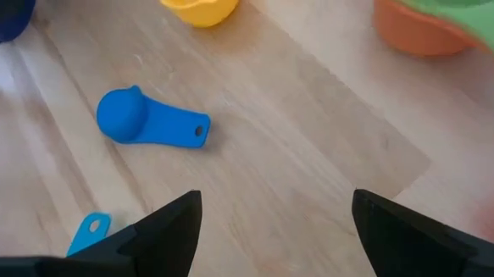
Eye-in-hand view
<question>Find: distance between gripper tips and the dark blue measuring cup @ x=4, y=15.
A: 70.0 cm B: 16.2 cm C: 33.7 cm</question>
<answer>C</answer>
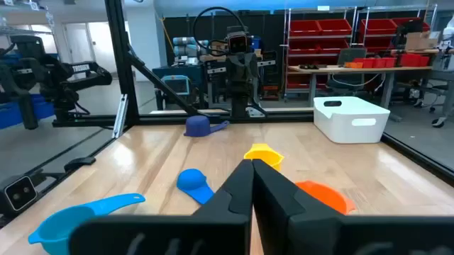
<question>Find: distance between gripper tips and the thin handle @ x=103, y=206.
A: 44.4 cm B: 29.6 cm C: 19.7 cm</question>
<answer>B</answer>
